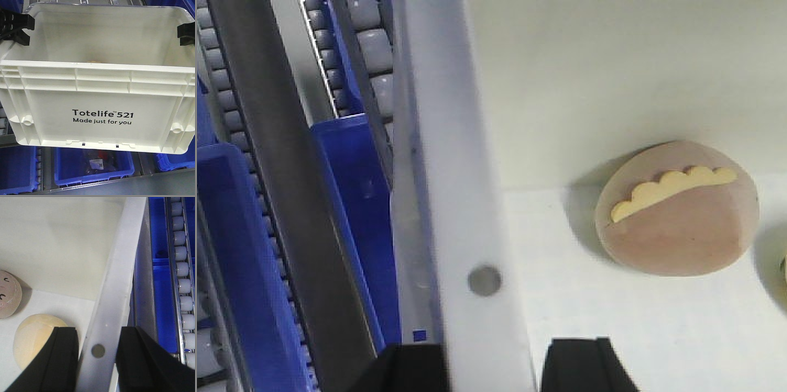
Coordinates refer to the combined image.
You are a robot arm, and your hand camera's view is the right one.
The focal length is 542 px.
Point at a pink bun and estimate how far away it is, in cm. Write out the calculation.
Pixel: (677, 210)
Opposite edges: (595, 208), (759, 208)
Apparent size = 759 - 595 = 164 px
Real size ≈ 9.2 cm
Depth = focal length × real size / apparent size = 542 × 9.2 / 164 = 30.4 cm
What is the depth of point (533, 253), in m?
0.34
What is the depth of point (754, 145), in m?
0.33
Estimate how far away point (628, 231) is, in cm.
30.0
